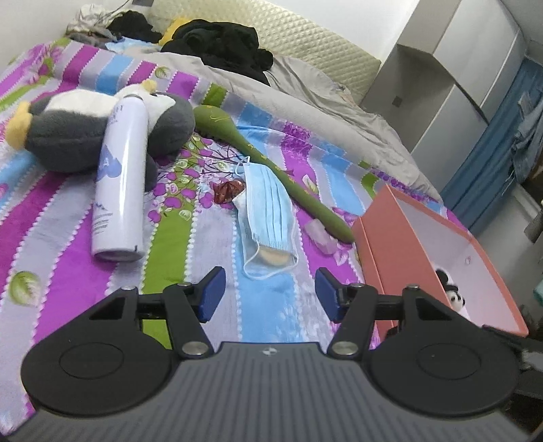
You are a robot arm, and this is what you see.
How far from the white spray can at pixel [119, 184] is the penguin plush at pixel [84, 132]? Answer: Roughly 10.0 cm in a straight line.
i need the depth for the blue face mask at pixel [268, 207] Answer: The camera is 37.4 cm from the blue face mask at pixel [268, 207].
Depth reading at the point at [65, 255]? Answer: Depth: 19.9 cm.
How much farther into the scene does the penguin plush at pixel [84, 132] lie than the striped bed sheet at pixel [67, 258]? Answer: 4.1 cm farther.
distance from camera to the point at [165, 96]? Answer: About 35.7 cm.
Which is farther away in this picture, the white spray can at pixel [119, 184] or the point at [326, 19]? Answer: The point at [326, 19], I'd say.
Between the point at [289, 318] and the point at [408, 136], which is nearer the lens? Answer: The point at [289, 318], it seems.
